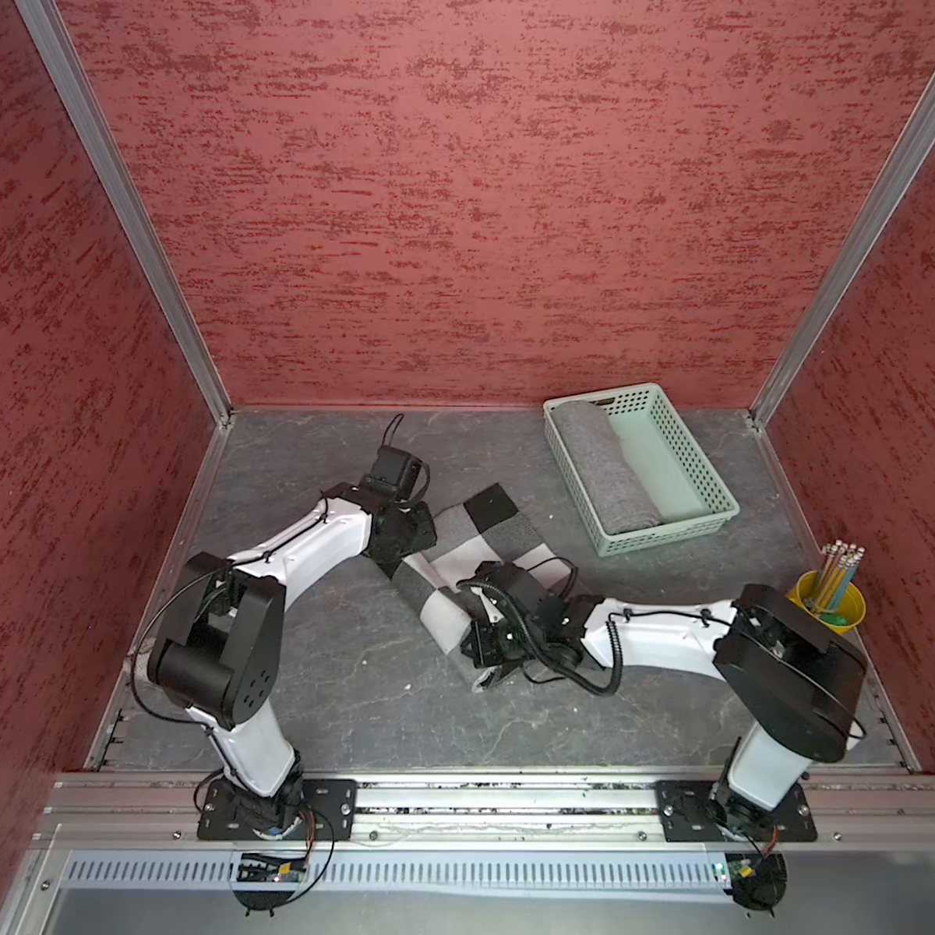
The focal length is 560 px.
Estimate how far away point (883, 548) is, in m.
0.914
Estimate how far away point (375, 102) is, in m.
0.789
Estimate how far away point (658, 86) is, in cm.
77.7
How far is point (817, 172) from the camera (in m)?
0.878
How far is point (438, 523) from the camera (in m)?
1.038
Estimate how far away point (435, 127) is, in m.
0.814
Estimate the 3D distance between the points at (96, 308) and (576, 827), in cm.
100.6
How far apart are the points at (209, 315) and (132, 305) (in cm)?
15.2
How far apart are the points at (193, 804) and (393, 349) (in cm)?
81.8
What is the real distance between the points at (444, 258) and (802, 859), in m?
1.028
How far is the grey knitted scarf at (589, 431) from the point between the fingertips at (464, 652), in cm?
47.8
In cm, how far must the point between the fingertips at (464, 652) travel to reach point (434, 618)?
7.0
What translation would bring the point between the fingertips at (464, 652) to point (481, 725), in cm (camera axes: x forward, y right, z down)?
-4.8, 2.4, 9.2
